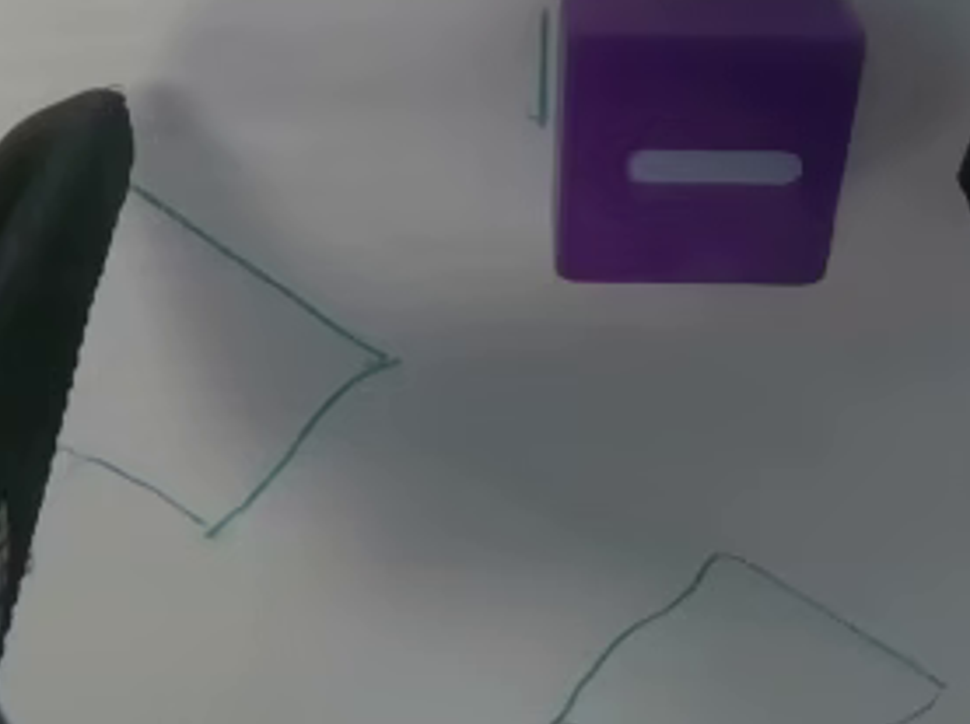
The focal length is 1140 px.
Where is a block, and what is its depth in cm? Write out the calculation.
Position in the image: (712, 64)
Endpoints: (558, 131), (849, 131)
Apparent size = 849 - 558 = 291 px
Real size ≈ 2.9 cm
Depth = focal length × real size / apparent size = 1140 × 2.9 / 291 = 11.4 cm
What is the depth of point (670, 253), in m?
0.124
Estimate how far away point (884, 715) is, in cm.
18.5
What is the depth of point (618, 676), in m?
0.182
